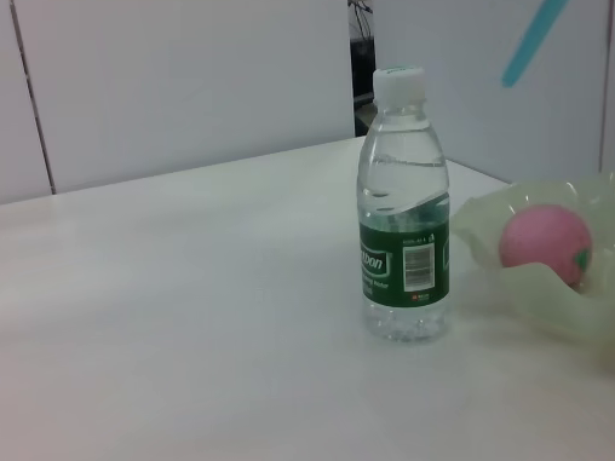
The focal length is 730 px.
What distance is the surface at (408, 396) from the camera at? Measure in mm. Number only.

432

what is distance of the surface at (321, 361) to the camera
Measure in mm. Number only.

474

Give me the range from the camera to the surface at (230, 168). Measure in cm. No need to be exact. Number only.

89

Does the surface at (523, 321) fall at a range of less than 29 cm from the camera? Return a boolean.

false

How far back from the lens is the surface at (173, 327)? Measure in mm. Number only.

534

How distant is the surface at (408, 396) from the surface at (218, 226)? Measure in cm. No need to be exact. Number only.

33

